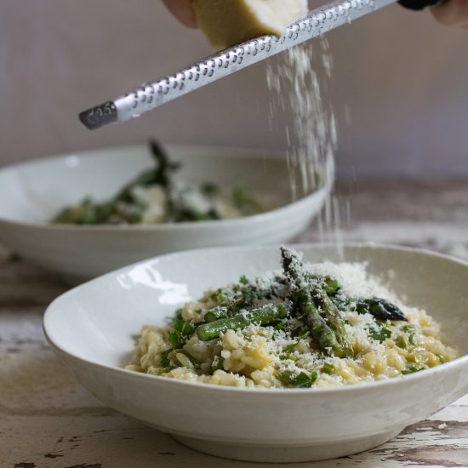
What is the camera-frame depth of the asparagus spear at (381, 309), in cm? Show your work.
Edge pixels: (356, 306), (405, 316)
Physical size across the view: about 2.8 cm
Apparent size = sqrt((405 - 356)^2 + (316 - 306)^2) = 50 px
Focal length: about 1180 px
Depth = focal length * physical size / apparent size = 1180 * 2.8 / 50 = 66.1 cm
